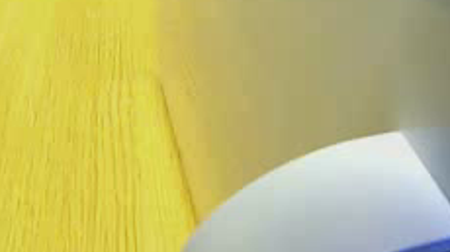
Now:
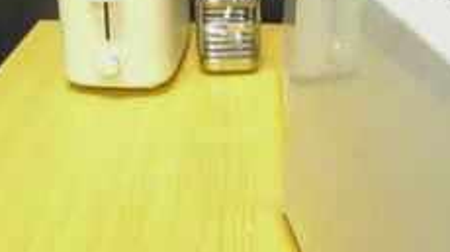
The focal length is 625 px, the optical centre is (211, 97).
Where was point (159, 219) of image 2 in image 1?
[24, 106]
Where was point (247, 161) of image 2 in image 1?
[120, 39]
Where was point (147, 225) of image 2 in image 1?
[12, 114]
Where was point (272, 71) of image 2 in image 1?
out of view
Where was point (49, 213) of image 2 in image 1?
out of view
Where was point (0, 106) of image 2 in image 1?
out of view
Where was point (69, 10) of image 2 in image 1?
out of view
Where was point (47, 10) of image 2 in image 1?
out of view
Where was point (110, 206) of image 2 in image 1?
out of view
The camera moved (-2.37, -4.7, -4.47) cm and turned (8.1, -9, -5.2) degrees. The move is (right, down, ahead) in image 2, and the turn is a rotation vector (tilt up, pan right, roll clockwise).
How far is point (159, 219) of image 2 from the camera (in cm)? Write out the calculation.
Match in image 1: (24, 106)
Lens distortion: too large to triangulate
Depth ≈ 46.0 cm
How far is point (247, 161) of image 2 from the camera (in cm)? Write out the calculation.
Match in image 1: (120, 39)
Lens distortion: too large to triangulate
Depth ≈ 53.6 cm
